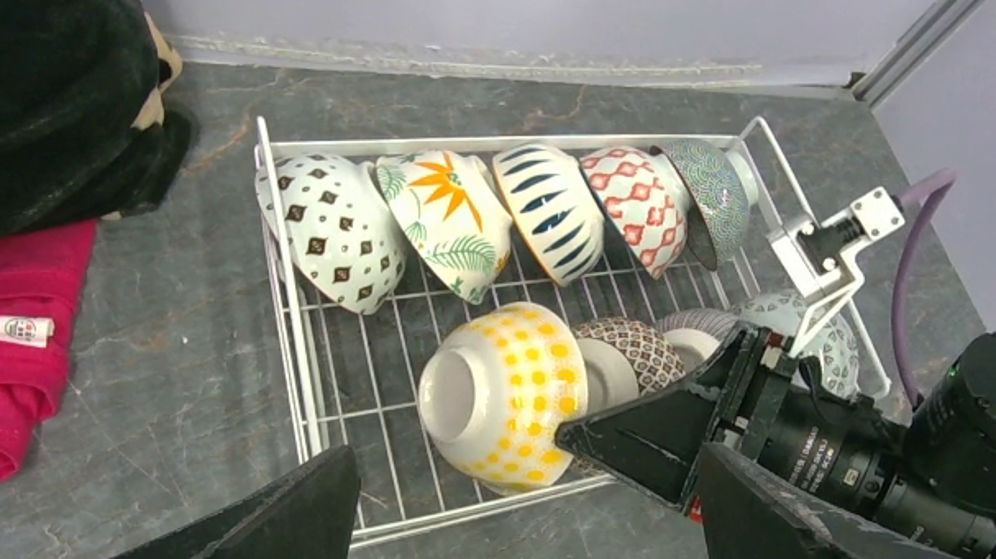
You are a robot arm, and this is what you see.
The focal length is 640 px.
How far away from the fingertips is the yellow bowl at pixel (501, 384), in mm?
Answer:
204 mm
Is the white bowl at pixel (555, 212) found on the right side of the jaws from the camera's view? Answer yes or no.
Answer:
yes
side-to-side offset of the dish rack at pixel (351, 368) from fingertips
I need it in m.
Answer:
0.135 m to the left
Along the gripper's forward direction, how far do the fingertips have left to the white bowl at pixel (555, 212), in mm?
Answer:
286 mm
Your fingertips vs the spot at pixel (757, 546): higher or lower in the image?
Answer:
higher
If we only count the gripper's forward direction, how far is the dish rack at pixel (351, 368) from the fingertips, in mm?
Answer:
236 mm
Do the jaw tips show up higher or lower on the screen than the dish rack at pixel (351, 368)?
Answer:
lower
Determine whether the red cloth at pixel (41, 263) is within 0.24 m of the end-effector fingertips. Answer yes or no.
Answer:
no
